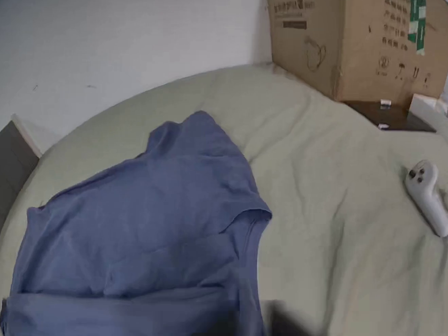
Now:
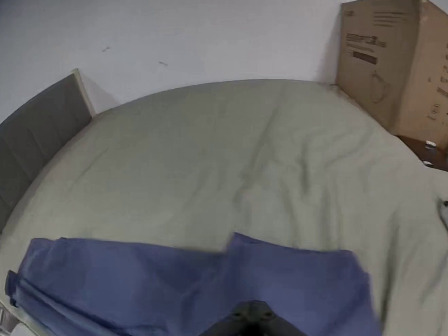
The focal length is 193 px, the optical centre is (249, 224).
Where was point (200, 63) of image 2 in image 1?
[128, 75]
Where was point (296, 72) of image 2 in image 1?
[228, 59]
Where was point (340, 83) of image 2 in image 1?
[277, 59]
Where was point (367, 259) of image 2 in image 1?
[300, 278]
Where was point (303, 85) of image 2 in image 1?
[236, 70]
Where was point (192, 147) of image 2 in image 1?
hidden
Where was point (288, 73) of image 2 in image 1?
[221, 62]
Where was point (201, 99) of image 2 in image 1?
[129, 114]
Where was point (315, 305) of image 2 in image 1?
out of view
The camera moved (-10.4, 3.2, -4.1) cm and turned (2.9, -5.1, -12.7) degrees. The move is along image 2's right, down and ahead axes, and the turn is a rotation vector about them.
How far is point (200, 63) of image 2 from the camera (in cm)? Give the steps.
Same point in image 1: (128, 75)
Lens distortion: too large to triangulate
Depth ≈ 74.5 cm
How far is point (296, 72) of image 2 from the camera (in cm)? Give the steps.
Same point in image 1: (228, 59)
Lens distortion: too large to triangulate
Depth ≈ 78.6 cm
